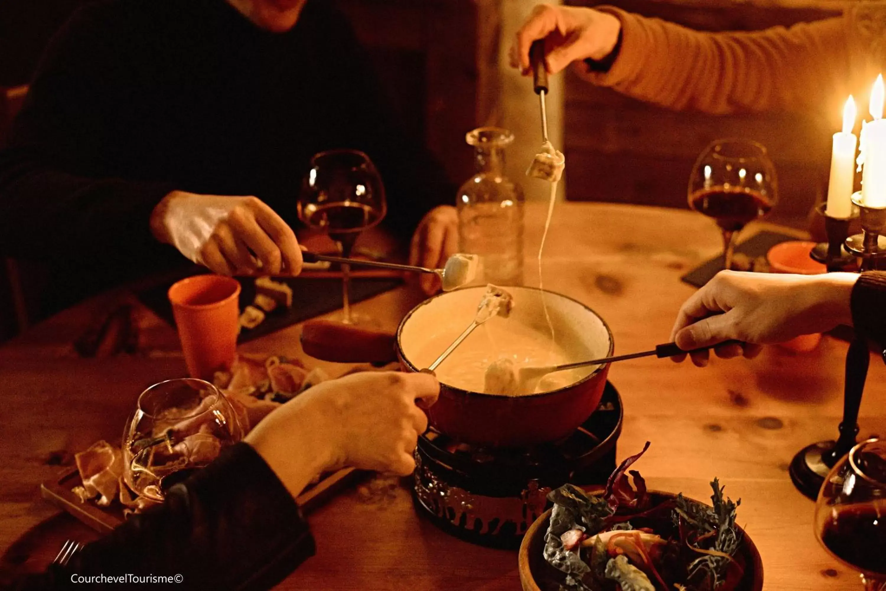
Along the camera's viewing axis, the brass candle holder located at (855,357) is 121 centimeters out.
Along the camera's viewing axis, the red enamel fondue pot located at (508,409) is 110 centimeters out.
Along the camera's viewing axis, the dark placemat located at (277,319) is 149 centimeters out.
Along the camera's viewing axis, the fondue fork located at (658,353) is 117 centimeters out.
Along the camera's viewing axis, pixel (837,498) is 104 centimeters out.
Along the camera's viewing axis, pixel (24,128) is 169 centimeters out.
